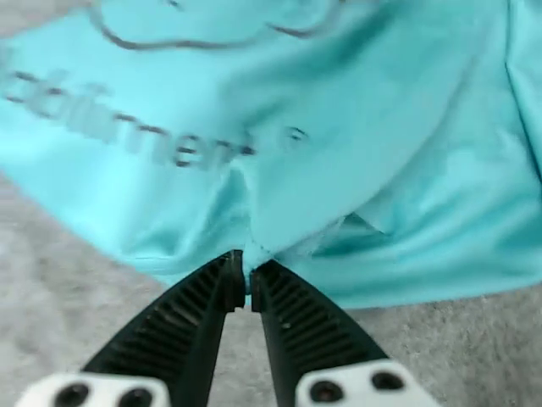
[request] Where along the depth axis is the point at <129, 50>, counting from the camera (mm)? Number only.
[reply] 174
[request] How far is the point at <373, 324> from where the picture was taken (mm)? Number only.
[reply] 207
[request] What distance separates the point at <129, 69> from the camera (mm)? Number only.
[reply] 174
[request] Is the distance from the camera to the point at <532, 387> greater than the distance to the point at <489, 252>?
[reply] yes
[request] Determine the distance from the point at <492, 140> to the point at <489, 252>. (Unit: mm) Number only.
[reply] 51
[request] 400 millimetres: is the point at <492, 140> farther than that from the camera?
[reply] no
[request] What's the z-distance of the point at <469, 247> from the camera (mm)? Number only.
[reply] 172
